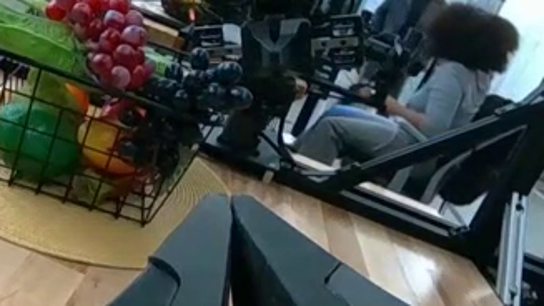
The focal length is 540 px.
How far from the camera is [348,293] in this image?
69mm

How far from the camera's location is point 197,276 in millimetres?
70

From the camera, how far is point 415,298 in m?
0.617

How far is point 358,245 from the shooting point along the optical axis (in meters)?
0.681

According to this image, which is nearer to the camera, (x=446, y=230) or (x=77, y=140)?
(x=77, y=140)

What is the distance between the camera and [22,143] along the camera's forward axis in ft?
1.474

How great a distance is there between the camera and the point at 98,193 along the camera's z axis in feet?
1.598

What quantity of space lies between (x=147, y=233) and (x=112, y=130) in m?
0.100

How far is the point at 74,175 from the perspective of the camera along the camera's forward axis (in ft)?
1.558

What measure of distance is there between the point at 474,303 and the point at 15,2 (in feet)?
1.943

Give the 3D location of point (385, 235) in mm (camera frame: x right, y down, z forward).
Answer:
(147, 109, 756)

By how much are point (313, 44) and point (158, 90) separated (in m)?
0.221

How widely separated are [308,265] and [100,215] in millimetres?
432

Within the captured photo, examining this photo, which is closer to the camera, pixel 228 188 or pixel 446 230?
pixel 228 188

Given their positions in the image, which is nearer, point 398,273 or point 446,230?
point 398,273

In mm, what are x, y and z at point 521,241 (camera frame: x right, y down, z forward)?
(313, 112, 747)

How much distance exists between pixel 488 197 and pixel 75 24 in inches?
23.40

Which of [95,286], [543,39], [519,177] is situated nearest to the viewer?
[95,286]

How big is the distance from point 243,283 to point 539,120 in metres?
0.744

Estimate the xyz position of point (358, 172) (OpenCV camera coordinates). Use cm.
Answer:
(11.5, 2.5, 76.9)

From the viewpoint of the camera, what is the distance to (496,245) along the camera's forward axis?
0.792m

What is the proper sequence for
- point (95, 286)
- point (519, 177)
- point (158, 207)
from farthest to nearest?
point (519, 177) → point (158, 207) → point (95, 286)

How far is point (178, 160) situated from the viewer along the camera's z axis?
505 mm
